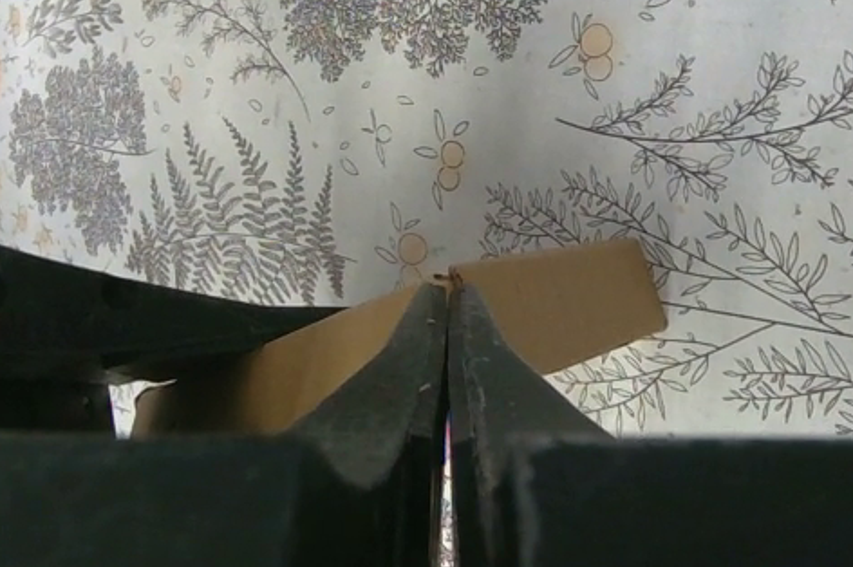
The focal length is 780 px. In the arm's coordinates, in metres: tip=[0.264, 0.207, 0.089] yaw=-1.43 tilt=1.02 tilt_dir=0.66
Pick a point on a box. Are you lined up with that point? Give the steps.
Box: pixel (571, 297)
Spot straight below the gripper: (568, 277)
Error right in the image ~ -0.002 m
Error up in the image ~ -0.006 m
Image right, in the arm's axes = (cos(yaw), sin(yaw)) = (cos(-1.43), sin(-1.43)) = (0.140, -0.990)
Image up, in the arm's axes = (-sin(yaw), cos(yaw)) = (0.990, 0.140)
Move = error right * image right + error up * image up = -0.002 * (0.140, -0.990) + (-0.006) * (0.990, 0.140) = (-0.006, 0.001) m
Target = tip + move = (0.264, 0.207) + (-0.006, 0.001) = (0.258, 0.208) m
Distance to move = sqrt((-0.006)**2 + 0.001**2) = 0.006 m
Lined up (within 0.02 m)? 0.006 < 0.02, so yes
